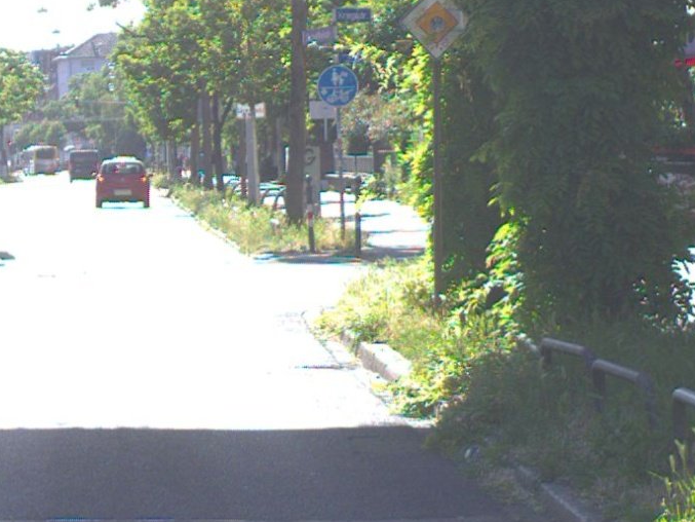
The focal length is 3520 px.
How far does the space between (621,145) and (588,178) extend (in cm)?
28

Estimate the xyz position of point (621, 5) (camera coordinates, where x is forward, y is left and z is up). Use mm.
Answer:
(21380, -1660, 1539)

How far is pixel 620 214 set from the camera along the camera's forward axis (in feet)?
70.3

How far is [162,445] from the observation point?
61.4 ft

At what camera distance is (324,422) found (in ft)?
66.4

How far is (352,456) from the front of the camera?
59.1 feet

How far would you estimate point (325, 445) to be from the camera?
61.6ft

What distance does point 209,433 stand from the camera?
19403 millimetres

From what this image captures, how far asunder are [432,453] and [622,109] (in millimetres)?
4007

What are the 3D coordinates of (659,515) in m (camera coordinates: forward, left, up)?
(13.65, -1.20, -0.97)

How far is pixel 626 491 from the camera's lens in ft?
48.1

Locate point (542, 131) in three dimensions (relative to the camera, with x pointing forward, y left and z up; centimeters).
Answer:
(2180, -121, 80)

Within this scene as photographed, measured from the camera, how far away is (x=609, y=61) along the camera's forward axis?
21.5 m

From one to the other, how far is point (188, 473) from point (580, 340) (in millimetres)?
3863

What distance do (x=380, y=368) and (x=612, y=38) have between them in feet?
16.6

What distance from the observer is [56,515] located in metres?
14.9

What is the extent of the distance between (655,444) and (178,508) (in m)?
2.13

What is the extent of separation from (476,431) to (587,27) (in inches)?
162
